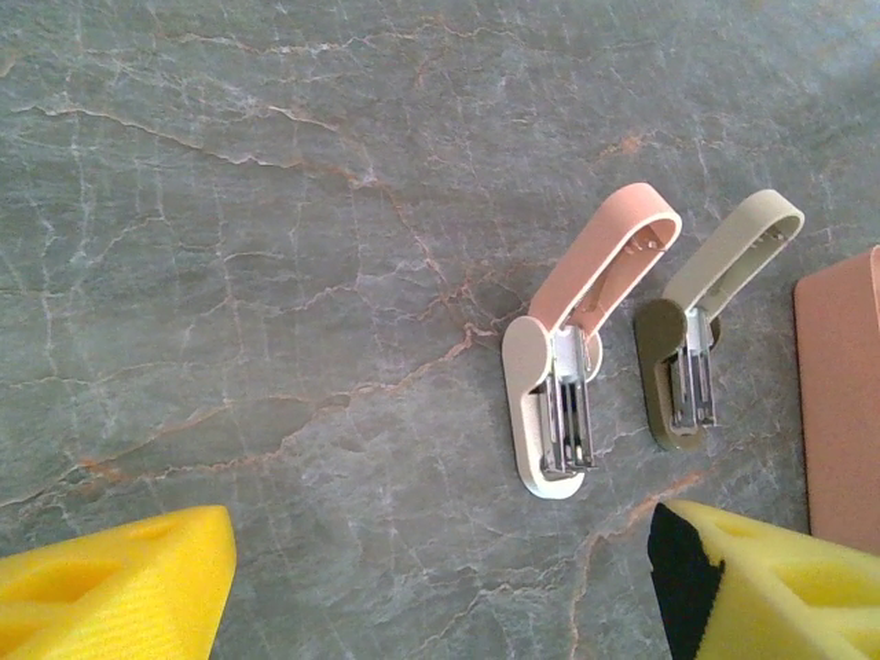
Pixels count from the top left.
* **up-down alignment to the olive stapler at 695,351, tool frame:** down by 3.7 centimeters
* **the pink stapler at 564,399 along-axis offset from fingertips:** 9.6 centimeters
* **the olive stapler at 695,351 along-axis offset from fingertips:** 13.8 centimeters
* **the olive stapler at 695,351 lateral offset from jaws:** right by 10.9 centimeters
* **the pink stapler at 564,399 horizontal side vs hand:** right
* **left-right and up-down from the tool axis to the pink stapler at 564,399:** right by 4.4 centimeters, down by 3.5 centimeters
